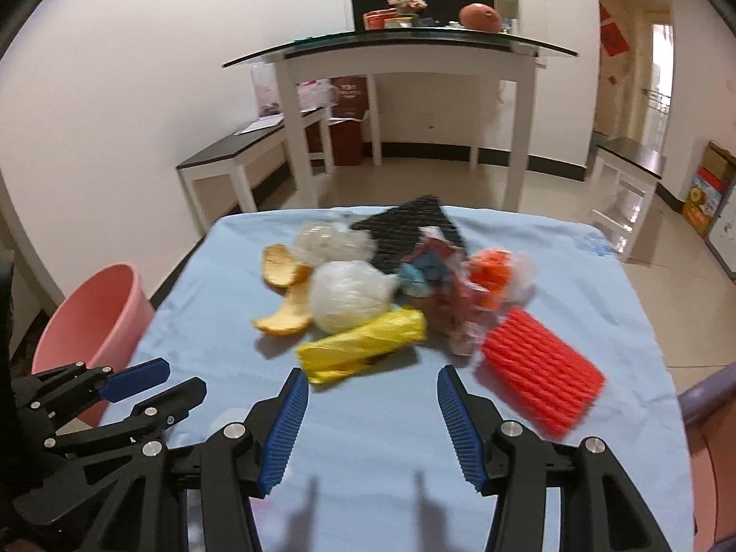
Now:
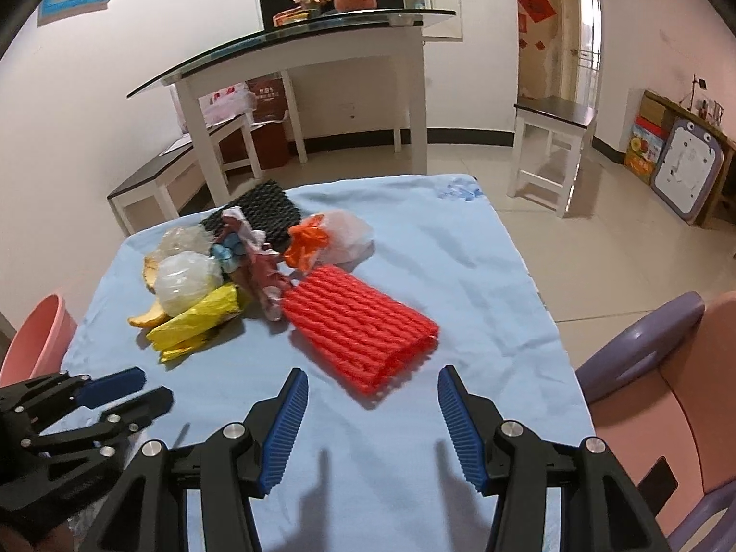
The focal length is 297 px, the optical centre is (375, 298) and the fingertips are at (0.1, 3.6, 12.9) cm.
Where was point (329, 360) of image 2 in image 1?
[532, 404]
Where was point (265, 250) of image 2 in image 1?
[472, 284]
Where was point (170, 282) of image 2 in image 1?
[338, 294]
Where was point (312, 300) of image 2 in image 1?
[516, 344]
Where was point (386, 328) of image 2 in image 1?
[577, 378]
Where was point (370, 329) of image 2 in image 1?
[568, 379]
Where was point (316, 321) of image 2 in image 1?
[523, 366]
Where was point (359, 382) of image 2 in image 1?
[561, 426]
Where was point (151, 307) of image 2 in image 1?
[279, 309]
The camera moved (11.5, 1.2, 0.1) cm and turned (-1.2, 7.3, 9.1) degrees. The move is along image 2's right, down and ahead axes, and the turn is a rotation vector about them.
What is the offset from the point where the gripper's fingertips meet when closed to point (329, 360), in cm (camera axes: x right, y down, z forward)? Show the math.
Match in image 1: (532, 404)
Lens distortion: too large to triangulate
Estimated depth ≈ 17.3 cm
Right of the camera = (x − centre x) × depth / focal length = (329 − 375) × 17.3 / 297 = -2.7 cm
Down from the camera = (y − centre y) × depth / focal length = (360 − 298) × 17.3 / 297 = 3.6 cm
From the fingertips = (right, down, depth) − fingertips = (-2.7, 3.6, 17.3) − (0.1, 3.6, 12.9) = (-2.8, 0.0, 4.4) cm
Would closing now pinch that exact spot? no
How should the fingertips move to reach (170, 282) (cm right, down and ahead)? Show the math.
Match in image 1: (338, 294)
Lens distortion: too large to triangulate
Estimated depth ≈ 20.1 cm
Right of the camera ≈ -16.8 cm
Down from the camera ≈ -1.3 cm
From the fingertips = (right, down, depth) − fingertips = (-16.8, -1.3, 20.1) − (0.1, 3.6, 12.9) = (-16.9, -4.9, 7.2) cm
Would closing now pinch that exact spot? no
